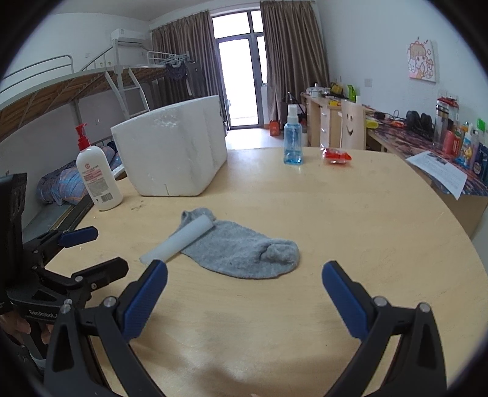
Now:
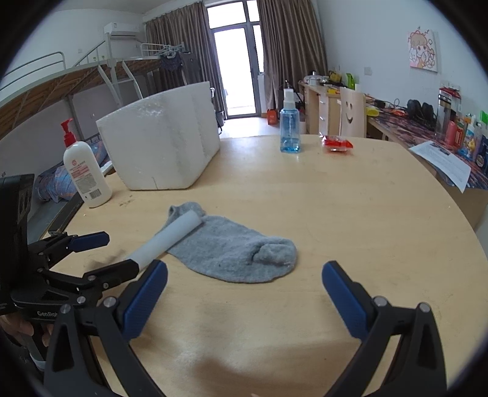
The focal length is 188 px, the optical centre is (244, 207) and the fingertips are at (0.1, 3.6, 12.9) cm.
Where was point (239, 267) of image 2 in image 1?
[248, 265]
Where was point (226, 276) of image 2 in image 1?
[236, 273]
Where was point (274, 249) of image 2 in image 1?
[279, 249]
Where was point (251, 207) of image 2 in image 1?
[257, 214]
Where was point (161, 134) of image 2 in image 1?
[176, 144]
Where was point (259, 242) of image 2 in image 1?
[266, 242]
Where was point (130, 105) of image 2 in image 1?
[146, 115]
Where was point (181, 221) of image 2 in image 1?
[194, 224]
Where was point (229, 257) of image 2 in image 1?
[239, 257]
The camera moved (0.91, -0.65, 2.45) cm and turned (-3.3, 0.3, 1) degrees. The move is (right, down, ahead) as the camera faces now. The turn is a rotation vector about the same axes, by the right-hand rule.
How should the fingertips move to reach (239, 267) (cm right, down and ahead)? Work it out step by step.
Match in image 1: (248, 265)
Lens distortion: small
Without the rotation = (248, 265) rotated by (3.3, -0.3, -1) degrees = (248, 253)
Disparity in y = 253 - 267 = -14 px
Pixels from centre = 253 - 207 = 46 px
Depth = (focal length * move down - pixels from centre * move ahead) / disparity = (188 * (-0.65) - 46 * 2.45) / (-14) = (-122.2 - 112.7) / (-14) = -234.9 / (-14) = 16.8 cm
Right of the camera = (x - centre x) * depth / focal length = (239 - 244) * 16.8 / 188 = -0.4 cm
Down from the camera = (y - centre y) * depth / focal length = (267 - 207) * 16.8 / 188 = 5.4 cm
From the fingertips = (right, down, depth) - fingertips = (-0.4, 5.4, 16.8) - (0.1, 3.6, 12.9) = (-0.5, 1.8, 3.9) cm
Between the fingers? no
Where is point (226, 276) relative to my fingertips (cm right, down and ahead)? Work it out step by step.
Match in image 1: (236, 273)
Lens distortion: small
Without the rotation = (236, 273) rotated by (3.3, -0.3, -1) degrees = (236, 261)
Disparity in y = 261 - 276 = -15 px
Pixels from centre = 261 - 207 = 54 px
Depth = (focal length * move down - pixels from centre * move ahead) / disparity = (188 * (-0.65) - 54 * 2.45) / (-15) = (-122.2 - 132.3) / (-15) = -254.5 / (-15) = 17.0 cm
Right of the camera ≈ -1.7 cm
Down from the camera ≈ 6.5 cm
From the fingertips = (right, down, depth) - fingertips = (-1.7, 6.5, 17.0) - (0.1, 3.6, 12.9) = (-1.8, 2.9, 4.1) cm
Between the fingers? no
